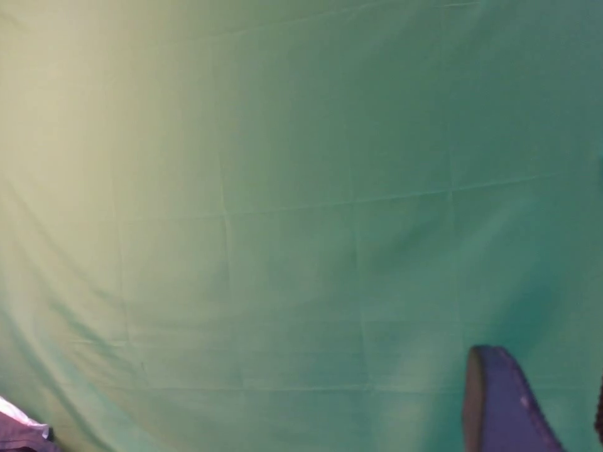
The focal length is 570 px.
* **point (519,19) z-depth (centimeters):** 65.3
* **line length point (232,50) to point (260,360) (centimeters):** 43.3
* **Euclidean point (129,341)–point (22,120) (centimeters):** 40.1
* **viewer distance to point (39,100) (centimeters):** 95.5
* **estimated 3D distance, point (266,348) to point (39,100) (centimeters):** 54.2
